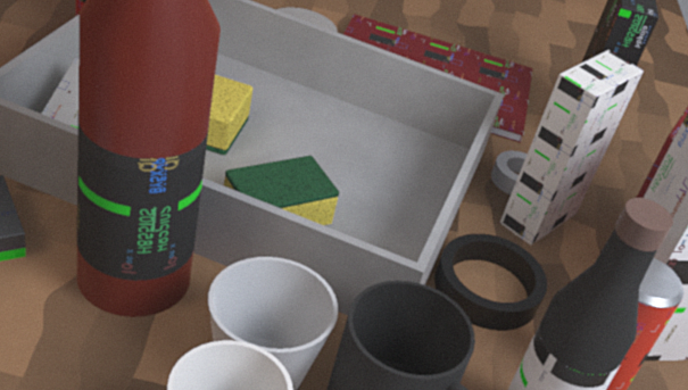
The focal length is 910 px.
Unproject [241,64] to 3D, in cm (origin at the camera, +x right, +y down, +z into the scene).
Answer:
(-11.2, -14.3, 100.4)

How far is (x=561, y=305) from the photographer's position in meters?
0.59

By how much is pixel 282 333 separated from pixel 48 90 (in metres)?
0.35

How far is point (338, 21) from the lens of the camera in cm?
113.0

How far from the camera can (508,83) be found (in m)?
1.07

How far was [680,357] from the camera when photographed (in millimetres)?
778

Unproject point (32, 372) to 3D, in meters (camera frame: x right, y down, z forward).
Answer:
(-0.219, 0.125, 0.649)

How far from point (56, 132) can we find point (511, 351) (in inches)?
16.30

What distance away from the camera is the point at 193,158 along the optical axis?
63.3 cm

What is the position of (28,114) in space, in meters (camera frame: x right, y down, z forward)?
(-0.254, -0.065, 0.749)

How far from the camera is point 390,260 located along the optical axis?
69.9cm

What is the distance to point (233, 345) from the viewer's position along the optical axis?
1.952 feet

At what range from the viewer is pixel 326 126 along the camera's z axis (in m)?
0.94

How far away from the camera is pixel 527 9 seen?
4.152 ft
